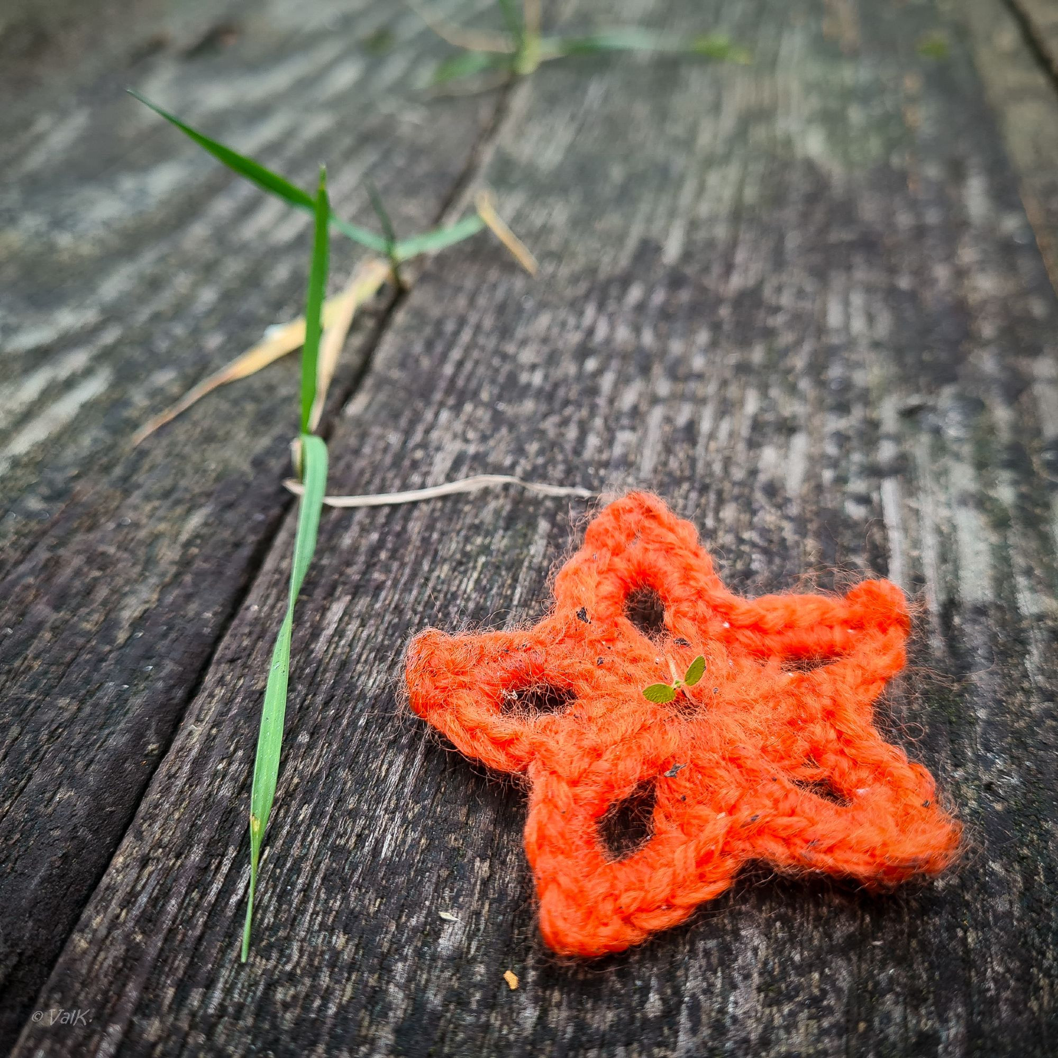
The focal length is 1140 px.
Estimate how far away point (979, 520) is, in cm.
14.8
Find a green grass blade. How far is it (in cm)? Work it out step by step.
Position in the image: (280, 671)
Edge pixels: (242, 958), (318, 438)
Apparent span = √((318 - 242)² + (958 - 438)²) = 526 px
True span ≈ 5.9 cm
Depth = focal length · true span / apparent span = 1140 · 5.9 / 526 = 12.8 cm
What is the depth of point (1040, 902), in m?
0.117
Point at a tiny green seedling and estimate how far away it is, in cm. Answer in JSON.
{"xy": [676, 683], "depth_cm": 12.7}
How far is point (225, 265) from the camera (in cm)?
19.0
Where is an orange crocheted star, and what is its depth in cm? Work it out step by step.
Position in the image: (695, 747)
Edge pixels: (407, 675), (932, 781)
Apparent span = √((932 - 407)² + (781 - 675)²) = 536 px
True span ≈ 5.9 cm
Depth = focal length · true span / apparent span = 1140 · 5.9 / 536 = 12.5 cm
